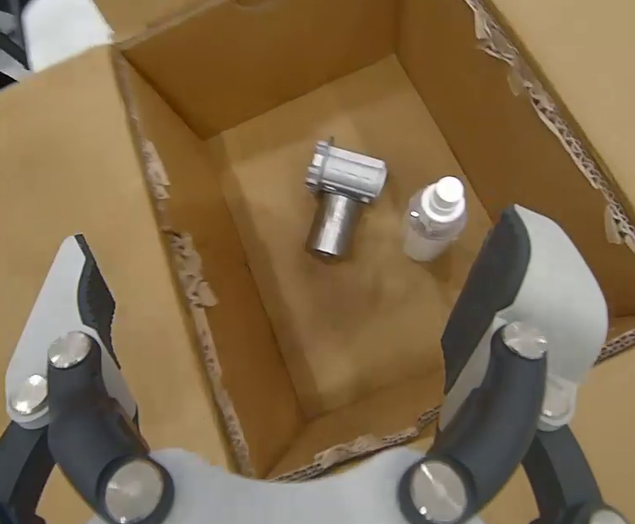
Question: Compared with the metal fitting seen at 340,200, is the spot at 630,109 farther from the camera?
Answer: No

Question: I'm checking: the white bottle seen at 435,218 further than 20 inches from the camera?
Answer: No

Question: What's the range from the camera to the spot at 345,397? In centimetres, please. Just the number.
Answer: 35.8

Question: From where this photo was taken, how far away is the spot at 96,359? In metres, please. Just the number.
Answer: 0.083

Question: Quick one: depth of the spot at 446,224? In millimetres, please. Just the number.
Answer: 260

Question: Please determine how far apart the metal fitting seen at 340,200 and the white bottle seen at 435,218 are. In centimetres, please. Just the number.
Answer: 10.4

